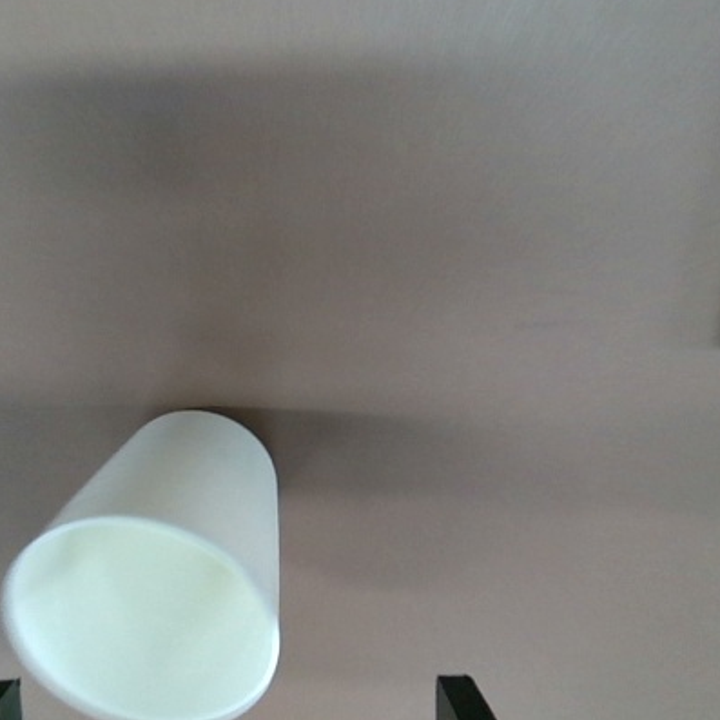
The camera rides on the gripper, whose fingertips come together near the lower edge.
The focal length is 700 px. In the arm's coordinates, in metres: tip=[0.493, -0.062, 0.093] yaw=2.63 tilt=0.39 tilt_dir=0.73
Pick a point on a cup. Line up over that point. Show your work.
Cup: pixel (124, 657)
Spot straight below the gripper: (271, 505)
Error right in the image ≈ -0.040 m
Error up in the image ≈ -0.029 m
Image right, in the arm's axes = (cos(yaw), sin(yaw)) = (cos(2.63), sin(2.63)) = (-0.872, 0.490)
Image up, in the arm's axes = (-sin(yaw), cos(yaw)) = (-0.490, -0.872)
Move = error right × image right + error up × image up = -0.040 × (-0.872, 0.490) + (-0.029) × (-0.490, -0.872) = (0.049, 0.006) m
Goal = tip + move = (0.493, -0.062) + (0.049, 0.006) = (0.542, -0.056) m
Distance to move = √(0.049² + 0.006²) = 0.049 m
Lined up before the move (within 0.02 m)? 0.049 ≥ 0.02, so no
